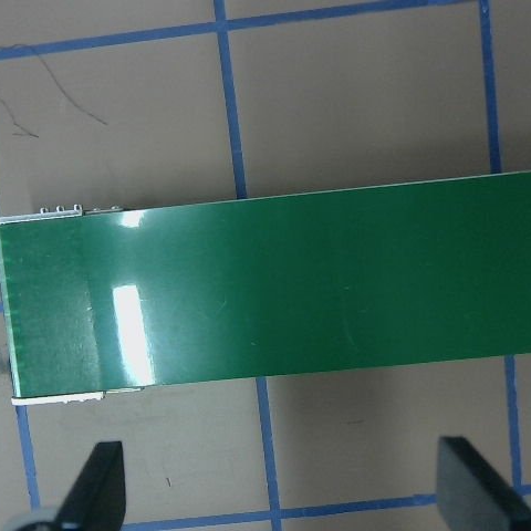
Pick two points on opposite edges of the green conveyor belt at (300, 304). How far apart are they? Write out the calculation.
Actual span ~ 15.1 cm
Edges: (290, 196), (307, 372)
Span in pixels = sqrt((307 - 290)**2 + (372 - 196)**2) = 177 px
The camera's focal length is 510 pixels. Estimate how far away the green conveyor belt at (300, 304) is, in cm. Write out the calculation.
Distance from the camera = focal length * actual span / span in pixels = 510 * 15.1 / 177 = 43.5 cm
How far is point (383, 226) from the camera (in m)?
0.428
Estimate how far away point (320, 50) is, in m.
0.482
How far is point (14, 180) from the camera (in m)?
0.497
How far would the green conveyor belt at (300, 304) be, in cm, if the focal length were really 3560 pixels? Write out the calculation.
Distance from the camera = focal length * actual span / span in pixels = 3560 * 15.1 / 177 = 303.7 cm
